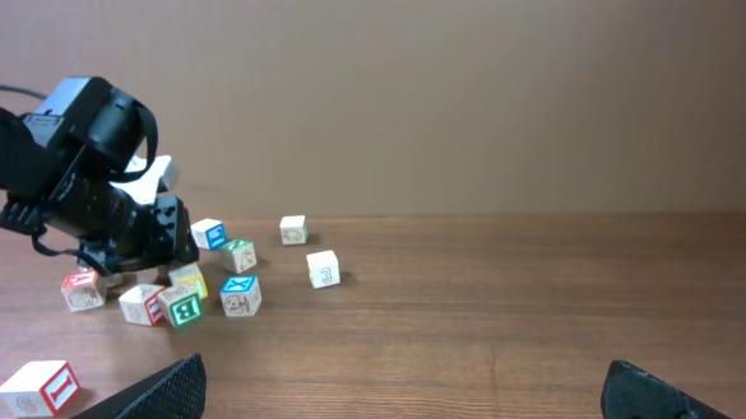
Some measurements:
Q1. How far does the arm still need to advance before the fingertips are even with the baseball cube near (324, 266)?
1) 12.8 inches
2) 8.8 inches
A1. 1

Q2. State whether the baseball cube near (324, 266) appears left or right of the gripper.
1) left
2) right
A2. 1

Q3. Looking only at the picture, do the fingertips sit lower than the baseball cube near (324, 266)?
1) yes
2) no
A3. 1

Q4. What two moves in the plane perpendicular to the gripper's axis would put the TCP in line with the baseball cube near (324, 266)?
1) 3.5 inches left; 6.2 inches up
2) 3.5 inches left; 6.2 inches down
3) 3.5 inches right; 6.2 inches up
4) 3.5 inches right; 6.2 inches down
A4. 2

